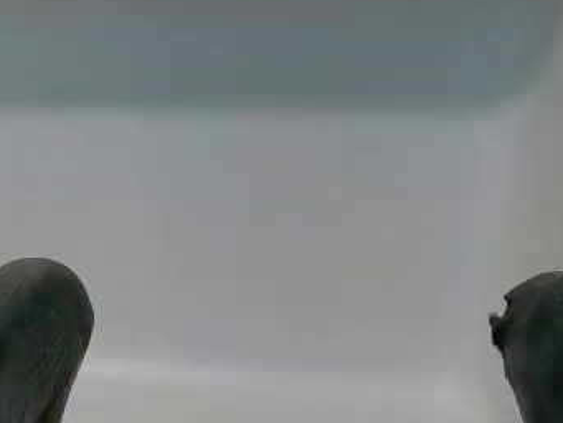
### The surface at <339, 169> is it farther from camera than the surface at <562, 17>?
yes

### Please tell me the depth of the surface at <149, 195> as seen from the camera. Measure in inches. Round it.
~9 in

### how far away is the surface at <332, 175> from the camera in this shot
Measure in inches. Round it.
~9 in

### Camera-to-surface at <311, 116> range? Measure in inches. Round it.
~9 in

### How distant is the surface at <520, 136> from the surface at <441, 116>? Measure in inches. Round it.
~1 in

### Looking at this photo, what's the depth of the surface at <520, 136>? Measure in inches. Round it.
~8 in

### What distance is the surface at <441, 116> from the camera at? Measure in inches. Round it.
~9 in

